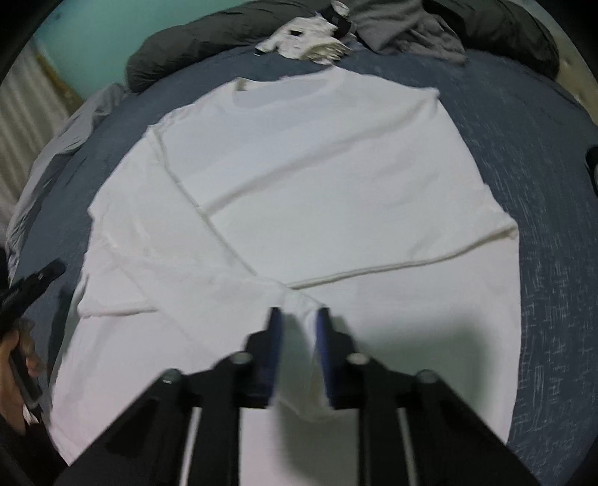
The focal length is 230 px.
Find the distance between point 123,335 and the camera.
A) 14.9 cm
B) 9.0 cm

A) 14.9 cm

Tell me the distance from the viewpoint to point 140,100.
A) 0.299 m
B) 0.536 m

B) 0.536 m

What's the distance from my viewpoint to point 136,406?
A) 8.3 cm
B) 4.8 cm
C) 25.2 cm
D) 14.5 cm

B) 4.8 cm

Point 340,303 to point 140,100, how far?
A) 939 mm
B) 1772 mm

A) 939 mm

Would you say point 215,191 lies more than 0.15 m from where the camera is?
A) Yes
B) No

A) Yes

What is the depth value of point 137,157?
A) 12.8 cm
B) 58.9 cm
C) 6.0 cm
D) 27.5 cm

D) 27.5 cm

